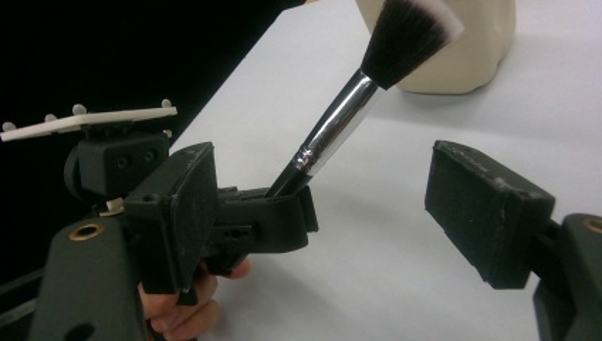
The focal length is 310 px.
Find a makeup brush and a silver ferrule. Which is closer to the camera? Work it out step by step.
Makeup brush: pixel (419, 24), depth ≈ 9.5 cm
Silver ferrule: pixel (352, 104), depth ≈ 11.5 cm
Comparison: 9.5 < 11.5
Closer to the camera: makeup brush
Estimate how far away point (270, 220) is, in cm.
13.0
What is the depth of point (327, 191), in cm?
26.1
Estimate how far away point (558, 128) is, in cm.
18.8
